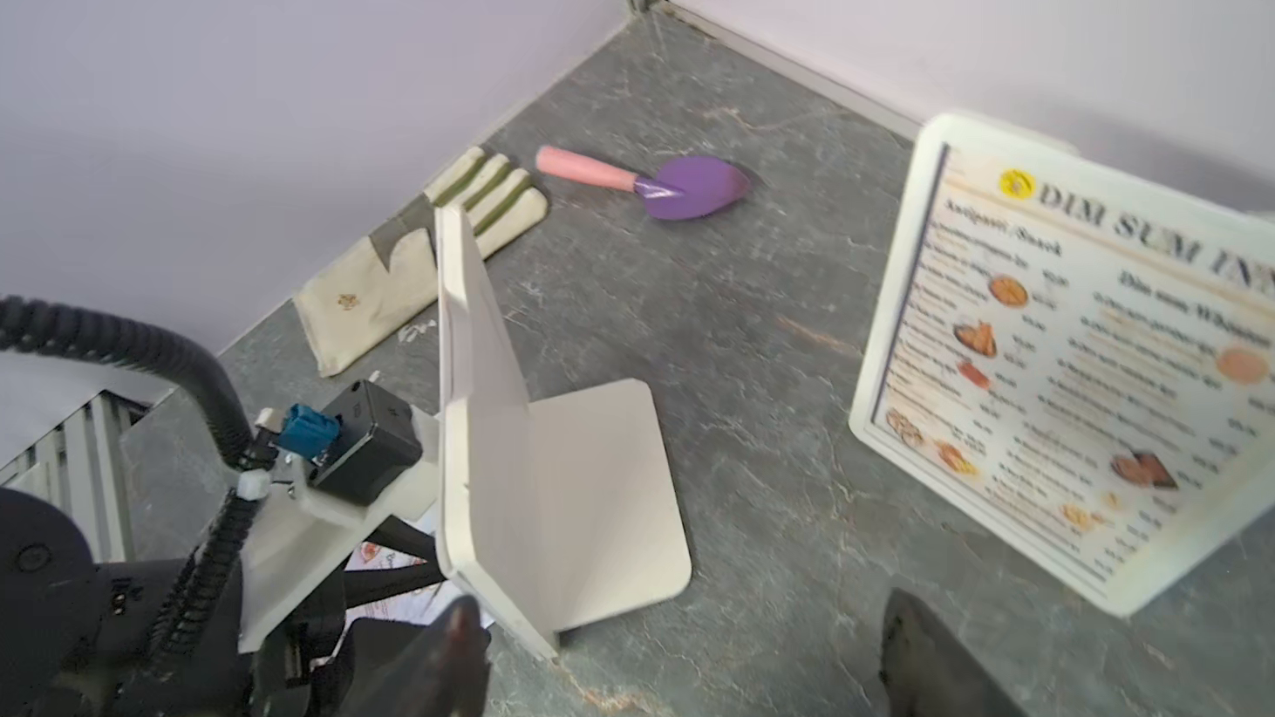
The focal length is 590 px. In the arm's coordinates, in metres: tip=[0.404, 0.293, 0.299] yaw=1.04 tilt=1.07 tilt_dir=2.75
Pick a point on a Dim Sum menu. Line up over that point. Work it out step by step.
Dim Sum menu: pixel (1102, 352)
Where the gripper would land: (806, 699)
Offset right in the picture: about 0.142 m
Offset up in the picture: about 0.110 m
Picture right, in the arm's axes = (cos(yaw), sin(yaw)) = (cos(1.04), sin(1.04)) = (0.506, 0.862)
Picture up, in the arm's axes = (-sin(yaw), cos(yaw)) = (-0.862, 0.506)
Move = offset right * picture right + offset up * picture up = 0.142 * (0.506, 0.862) + 0.110 * (-0.862, 0.506) = (-0.023, 0.178) m
Goal = tip + move = (0.404, 0.293) + (-0.023, 0.178) = (0.381, 0.471) m
Length of the move = sqrt((-0.023)^2 + 0.178^2) = 0.179 m
Already lined up (within 0.02 m)? 0.179 >= 0.02, so no
